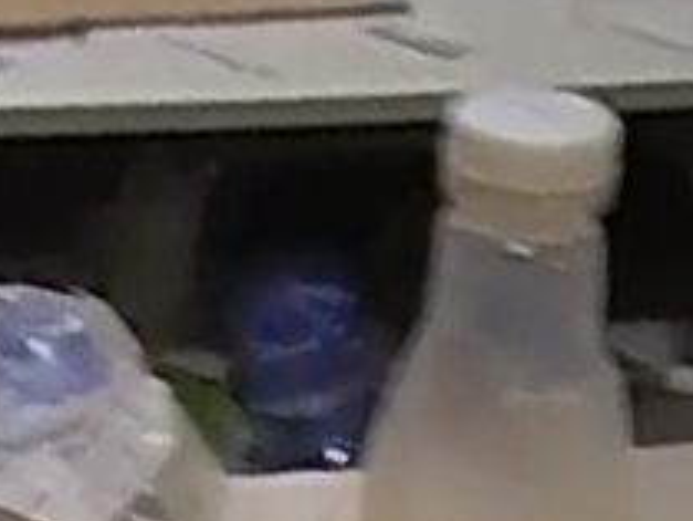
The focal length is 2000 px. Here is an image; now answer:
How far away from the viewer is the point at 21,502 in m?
0.580

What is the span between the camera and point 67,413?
1.936 ft

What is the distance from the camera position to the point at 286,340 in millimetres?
1641

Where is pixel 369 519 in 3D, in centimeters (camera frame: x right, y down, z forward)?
(0.6, 7.2, 55.5)

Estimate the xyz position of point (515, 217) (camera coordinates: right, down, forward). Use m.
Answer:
(0.040, -0.010, 0.476)

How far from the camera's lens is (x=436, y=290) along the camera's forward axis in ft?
1.662

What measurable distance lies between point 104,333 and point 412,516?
5.06 inches

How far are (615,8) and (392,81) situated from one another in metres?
0.275

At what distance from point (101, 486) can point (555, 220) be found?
0.623 feet

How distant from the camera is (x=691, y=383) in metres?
1.784

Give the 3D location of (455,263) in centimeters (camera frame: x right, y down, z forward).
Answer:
(2.7, 0.1, 49.9)

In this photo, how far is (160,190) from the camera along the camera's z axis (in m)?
1.584

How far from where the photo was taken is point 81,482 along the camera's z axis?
59.2cm

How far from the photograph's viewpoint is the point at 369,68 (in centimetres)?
137.2

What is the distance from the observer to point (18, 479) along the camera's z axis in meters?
0.582
